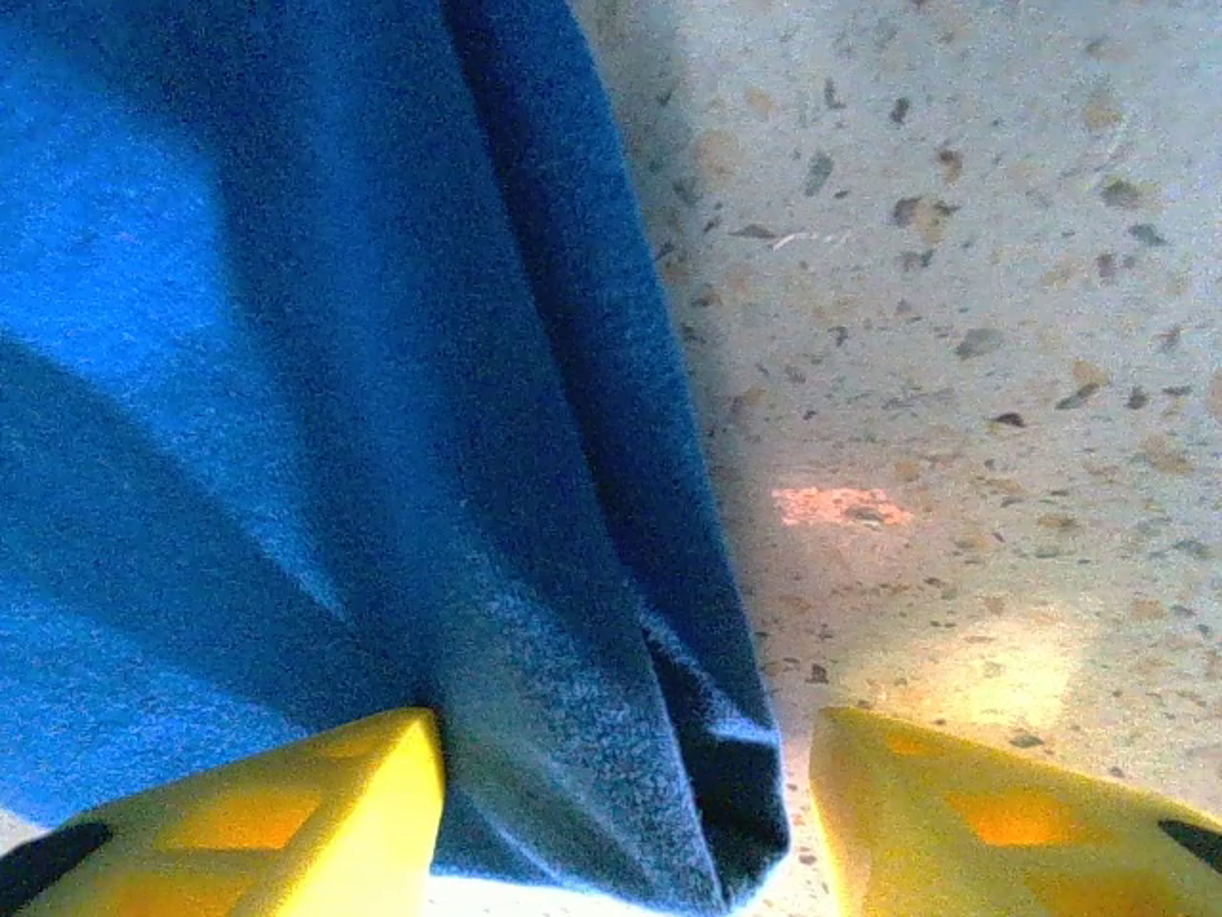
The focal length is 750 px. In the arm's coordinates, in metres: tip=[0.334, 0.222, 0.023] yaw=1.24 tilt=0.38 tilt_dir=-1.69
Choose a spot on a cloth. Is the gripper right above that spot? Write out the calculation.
Cloth: pixel (350, 444)
Spot straight below the gripper: (624, 743)
Offset right in the image ~ -0.037 m
Offset up in the image ~ 0.034 m
Image right, in the arm's axes = (cos(yaw), sin(yaw)) = (cos(1.24), sin(1.24)) = (0.325, 0.946)
Image up, in the arm's axes = (-sin(yaw), cos(yaw)) = (-0.946, 0.325)
Move = offset right * image right + offset up * image up = -0.037 * (0.325, 0.946) + 0.034 * (-0.946, 0.325) = (-0.044, -0.024) m
Goal = tip + move = (0.334, 0.222) + (-0.044, -0.024) = (0.290, 0.198) m
Length of the move = sqrt((-0.044)**2 + (-0.024)**2) = 0.050 m
Lined up (within 0.02 m)? 0.050 >= 0.02, so no
